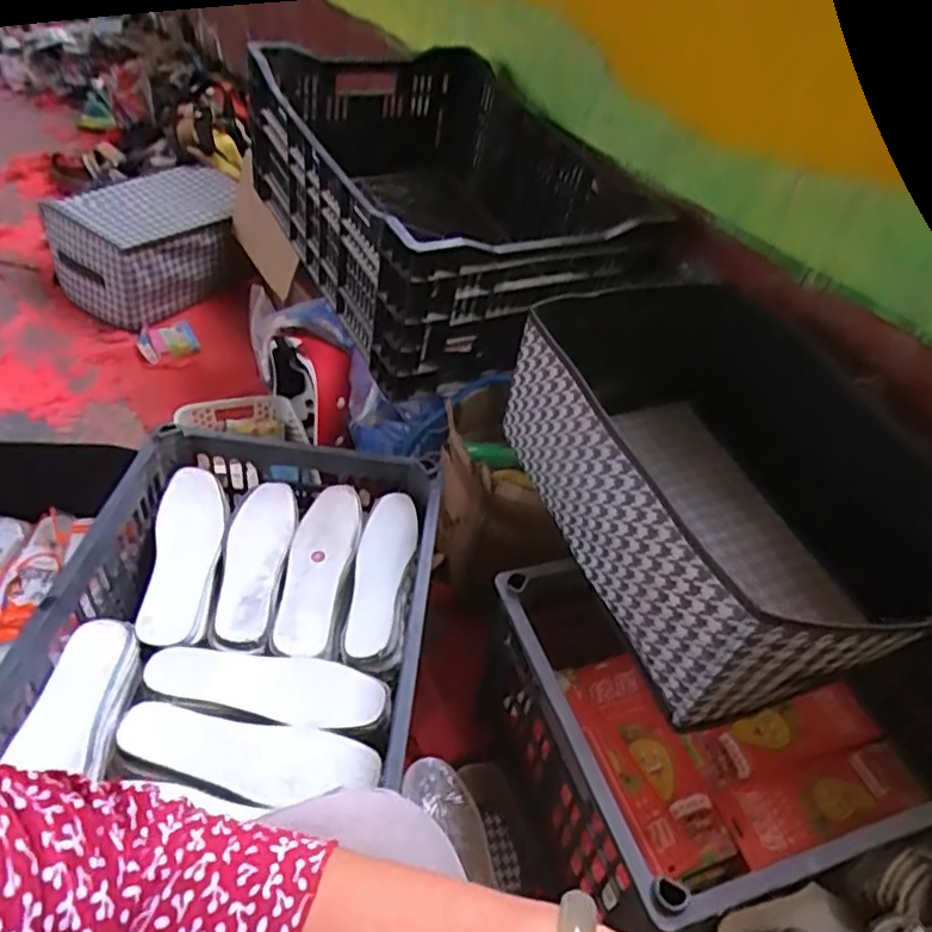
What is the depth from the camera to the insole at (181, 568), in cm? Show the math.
Opposite edges: (200, 468), (164, 648)
True span across the view ~ 20.0 cm
Span in pixels = sqrt((200 - 164)**2 + (648 - 468)**2) = 184 px
Focal length ~ 700 px
Depth = focal length * true span / span in pixels = 700 * 20.0 / 184 = 76.1 cm
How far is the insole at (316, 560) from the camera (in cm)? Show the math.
Opposite edges: (339, 484), (297, 657)
True span across the view ~ 19.7 cm
Span in pixels = sqrt((339 - 297)**2 + (657 - 484)**2) = 178 px
Depth = focal length * true span / span in pixels = 700 * 19.7 / 178 = 77.5 cm
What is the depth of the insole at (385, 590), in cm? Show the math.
Opposite edges: (394, 492), (361, 668)
True span across the view ~ 19.7 cm
Span in pixels = sqrt((394 - 361)**2 + (668 - 492)**2) = 179 px
Depth = focal length * true span / span in pixels = 700 * 19.7 / 179 = 77.0 cm
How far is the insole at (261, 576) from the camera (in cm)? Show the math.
Opposite edges: (274, 483), (230, 648)
True span across the view ~ 18.8 cm
Span in pixels = sqrt((274 - 230)**2 + (648 - 483)**2) = 171 px
Depth = focal length * true span / span in pixels = 700 * 18.8 / 171 = 77.0 cm
